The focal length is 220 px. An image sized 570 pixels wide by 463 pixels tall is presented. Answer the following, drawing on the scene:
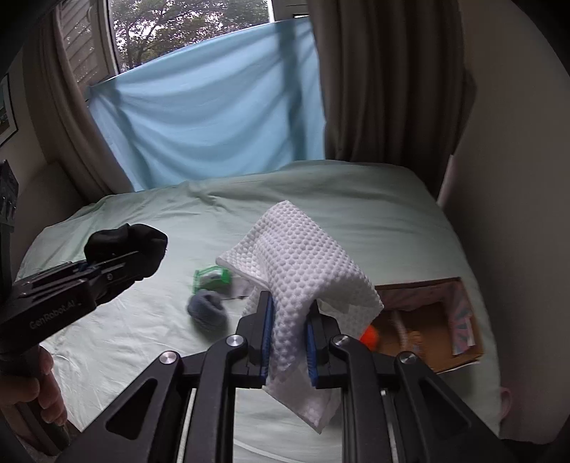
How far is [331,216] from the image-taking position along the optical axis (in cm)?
58.7

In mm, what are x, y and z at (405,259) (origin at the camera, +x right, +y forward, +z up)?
(289, 464, -43)

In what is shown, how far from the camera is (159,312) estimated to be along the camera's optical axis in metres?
0.464

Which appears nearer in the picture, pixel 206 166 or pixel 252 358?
pixel 252 358

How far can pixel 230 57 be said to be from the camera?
24.95 inches

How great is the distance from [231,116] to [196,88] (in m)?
0.217

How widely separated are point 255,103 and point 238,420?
1.041m

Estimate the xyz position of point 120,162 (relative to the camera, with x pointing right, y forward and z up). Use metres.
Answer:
(-0.942, 0.926, 0.455)

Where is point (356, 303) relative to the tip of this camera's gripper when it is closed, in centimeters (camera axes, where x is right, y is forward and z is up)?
(4.1, -0.8, 0.0)

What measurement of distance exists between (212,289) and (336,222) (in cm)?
35.8

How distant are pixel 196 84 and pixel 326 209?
781mm

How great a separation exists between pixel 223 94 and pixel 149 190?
1.773ft

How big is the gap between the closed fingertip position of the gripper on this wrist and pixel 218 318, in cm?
33.1

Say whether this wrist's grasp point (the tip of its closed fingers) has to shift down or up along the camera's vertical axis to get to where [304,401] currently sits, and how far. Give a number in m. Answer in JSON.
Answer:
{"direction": "down", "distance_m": 0.050}

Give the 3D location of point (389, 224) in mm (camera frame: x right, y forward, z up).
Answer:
(281, 538, 47)

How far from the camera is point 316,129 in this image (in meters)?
0.871

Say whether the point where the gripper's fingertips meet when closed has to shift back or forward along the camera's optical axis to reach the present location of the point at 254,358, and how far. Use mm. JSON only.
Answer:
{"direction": "back", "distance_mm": 58}

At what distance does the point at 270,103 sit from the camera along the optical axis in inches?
31.15

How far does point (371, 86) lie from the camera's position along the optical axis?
53.5cm

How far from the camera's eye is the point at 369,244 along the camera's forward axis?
50.9cm

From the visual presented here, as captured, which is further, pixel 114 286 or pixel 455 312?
pixel 455 312

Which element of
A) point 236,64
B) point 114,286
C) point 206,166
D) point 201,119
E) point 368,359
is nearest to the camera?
point 368,359

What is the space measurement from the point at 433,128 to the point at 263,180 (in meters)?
0.674

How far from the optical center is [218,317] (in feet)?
1.335

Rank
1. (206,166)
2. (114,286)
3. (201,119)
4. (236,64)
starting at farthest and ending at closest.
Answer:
(206,166) > (201,119) > (236,64) > (114,286)

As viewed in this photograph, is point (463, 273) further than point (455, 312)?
Yes

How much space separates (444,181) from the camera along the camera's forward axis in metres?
0.701
